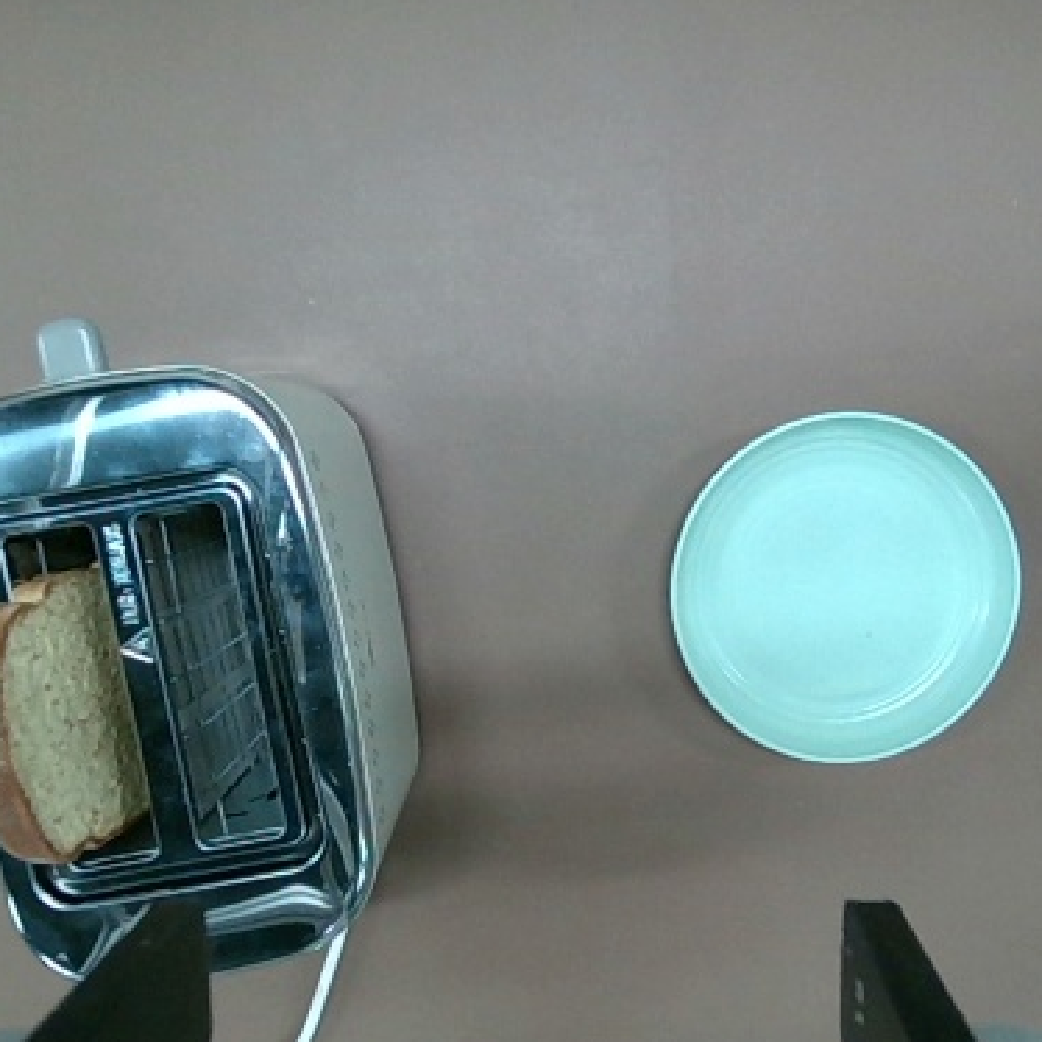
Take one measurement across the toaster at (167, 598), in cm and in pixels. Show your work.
True size ≈ 24.3 cm
Edge pixels: (130, 372), (229, 965)
Size in pixels = sqrt((229 - 130)^2 + (965 - 372)^2) = 601 px
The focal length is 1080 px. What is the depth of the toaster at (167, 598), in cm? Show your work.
Depth = focal length * true size / size in pixels = 1080 * 24.3 / 601 = 43.7 cm
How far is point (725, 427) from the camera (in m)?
0.61
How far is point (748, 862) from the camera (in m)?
0.64
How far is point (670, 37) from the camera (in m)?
0.59
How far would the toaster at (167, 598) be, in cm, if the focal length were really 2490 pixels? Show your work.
Depth = focal length * true size / size in pixels = 2490 * 24.3 / 601 = 100.7 cm
